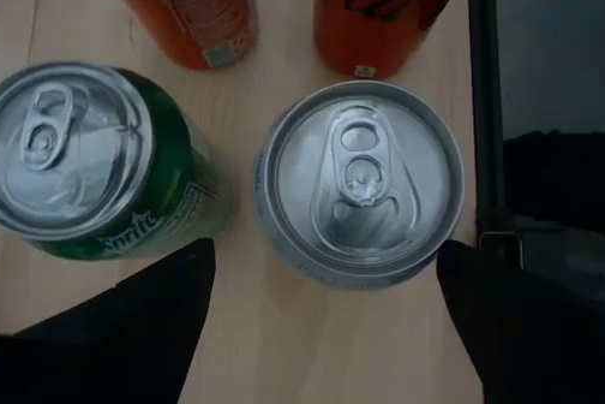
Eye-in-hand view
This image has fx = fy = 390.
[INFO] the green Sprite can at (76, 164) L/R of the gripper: Left.
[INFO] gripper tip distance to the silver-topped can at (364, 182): 2.4 cm.
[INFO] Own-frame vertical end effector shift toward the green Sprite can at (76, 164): Up.
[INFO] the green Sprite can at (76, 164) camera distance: 10.5 cm.
